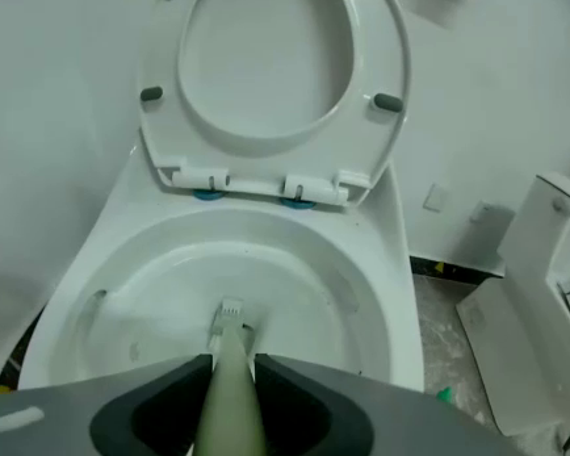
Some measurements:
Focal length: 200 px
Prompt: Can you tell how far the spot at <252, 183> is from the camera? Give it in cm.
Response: 28.3 centimetres.

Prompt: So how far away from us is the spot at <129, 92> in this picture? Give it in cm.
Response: 47.2 centimetres.

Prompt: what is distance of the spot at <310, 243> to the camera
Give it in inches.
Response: 10.8 inches.

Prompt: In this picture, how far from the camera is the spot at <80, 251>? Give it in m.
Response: 0.154 metres.

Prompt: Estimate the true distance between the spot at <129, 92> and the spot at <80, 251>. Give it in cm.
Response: 63.5 centimetres.

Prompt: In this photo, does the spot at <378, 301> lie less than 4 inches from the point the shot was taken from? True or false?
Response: False.

